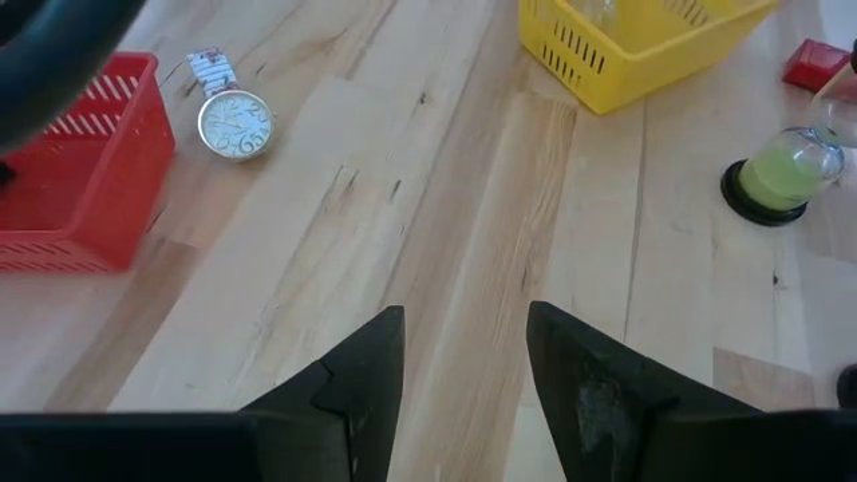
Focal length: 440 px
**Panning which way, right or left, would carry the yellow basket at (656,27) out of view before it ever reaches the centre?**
left

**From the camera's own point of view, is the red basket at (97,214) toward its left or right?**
left

